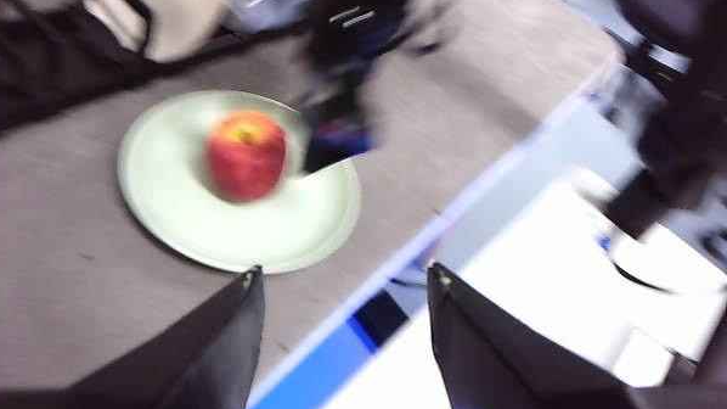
In this image, the apple at pixel x=247, y=145 sits on the gripper's left.
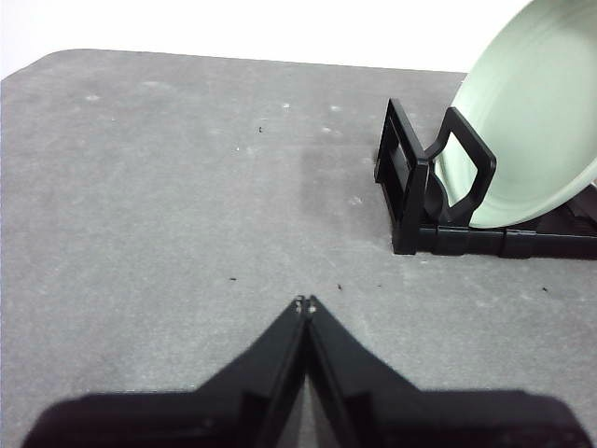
In this image, the plate at pixel x=527, y=95 sits on the gripper's right.
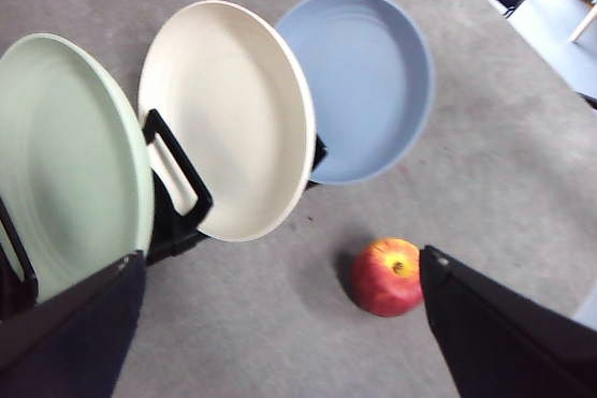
In this image, the green plate at pixel x=63, y=146 sits on the gripper's left.
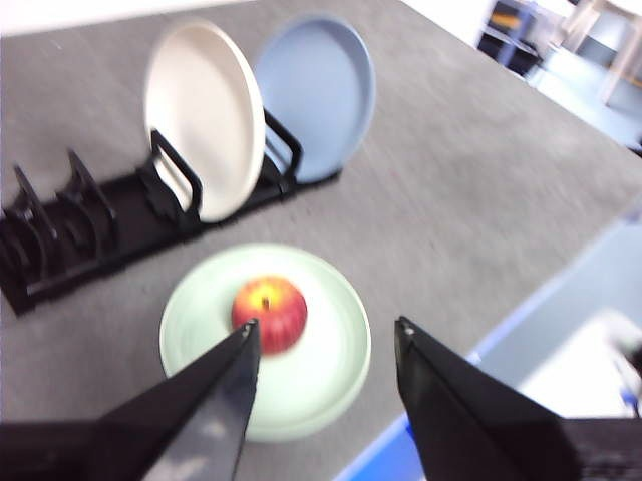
In this image, the green plate at pixel x=308, y=383 sits on the gripper's left.
